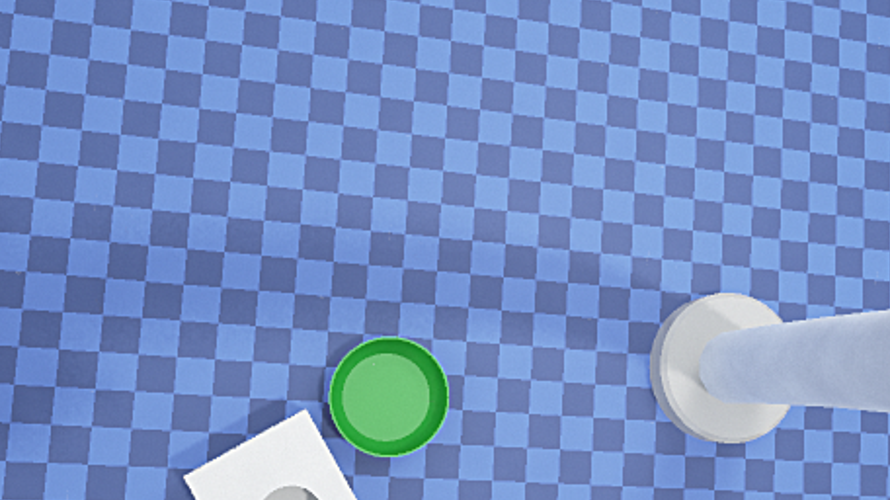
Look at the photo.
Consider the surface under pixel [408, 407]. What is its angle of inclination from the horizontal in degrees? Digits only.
0
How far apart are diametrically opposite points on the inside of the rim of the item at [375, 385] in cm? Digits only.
6.3
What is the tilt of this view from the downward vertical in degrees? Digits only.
14
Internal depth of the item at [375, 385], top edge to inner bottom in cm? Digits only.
1.8
